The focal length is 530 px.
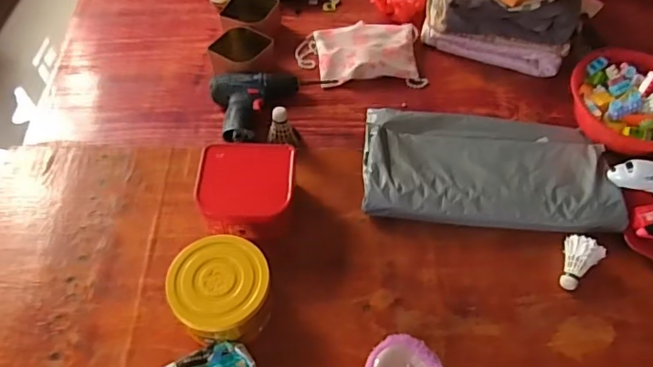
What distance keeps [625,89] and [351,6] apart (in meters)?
0.59

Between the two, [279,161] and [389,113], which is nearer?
[279,161]

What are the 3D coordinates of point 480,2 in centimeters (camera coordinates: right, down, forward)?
(29.2, -34.1, 99.7)

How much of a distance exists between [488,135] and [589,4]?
442mm

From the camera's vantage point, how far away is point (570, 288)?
79.8 centimetres

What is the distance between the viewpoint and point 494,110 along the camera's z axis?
3.378 feet

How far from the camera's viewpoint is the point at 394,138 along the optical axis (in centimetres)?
95.6

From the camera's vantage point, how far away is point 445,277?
2.717 feet

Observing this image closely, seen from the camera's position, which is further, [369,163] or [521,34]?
[521,34]

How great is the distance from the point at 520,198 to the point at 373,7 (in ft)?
1.86

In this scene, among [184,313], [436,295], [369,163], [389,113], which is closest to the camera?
[184,313]

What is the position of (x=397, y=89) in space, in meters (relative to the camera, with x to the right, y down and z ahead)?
(0.144, -0.189, 1.060)

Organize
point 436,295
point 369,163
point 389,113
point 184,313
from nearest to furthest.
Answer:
point 184,313 < point 436,295 < point 369,163 < point 389,113

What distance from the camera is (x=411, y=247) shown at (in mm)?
856

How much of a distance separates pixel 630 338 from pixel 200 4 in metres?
1.07

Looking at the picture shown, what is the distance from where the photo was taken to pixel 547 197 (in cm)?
85.3

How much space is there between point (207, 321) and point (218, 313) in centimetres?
1.8

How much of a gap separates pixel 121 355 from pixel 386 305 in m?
0.40

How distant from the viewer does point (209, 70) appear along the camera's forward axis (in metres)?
1.10

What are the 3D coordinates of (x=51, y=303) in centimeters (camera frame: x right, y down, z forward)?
(-41.9, 18.5, 82.0)

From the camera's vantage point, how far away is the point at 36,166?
0.98 metres

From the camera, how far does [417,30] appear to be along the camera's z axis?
1133 millimetres
